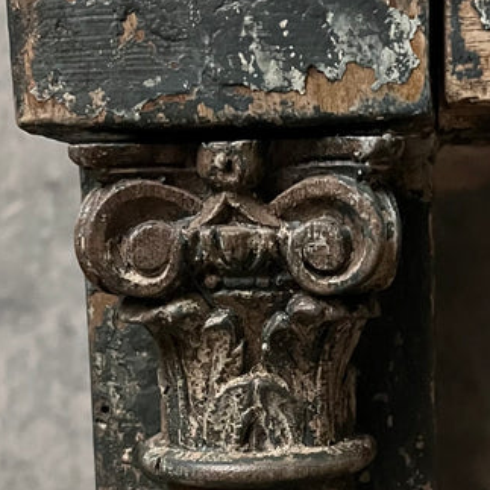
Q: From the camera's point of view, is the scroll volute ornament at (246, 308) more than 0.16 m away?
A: Yes
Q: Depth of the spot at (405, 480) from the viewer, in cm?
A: Approximately 44.0 cm
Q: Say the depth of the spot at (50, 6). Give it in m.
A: Approximately 0.371 m
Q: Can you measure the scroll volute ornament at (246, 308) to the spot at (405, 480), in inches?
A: Approximately 3.8 in
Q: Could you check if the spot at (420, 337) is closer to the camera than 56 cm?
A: Yes
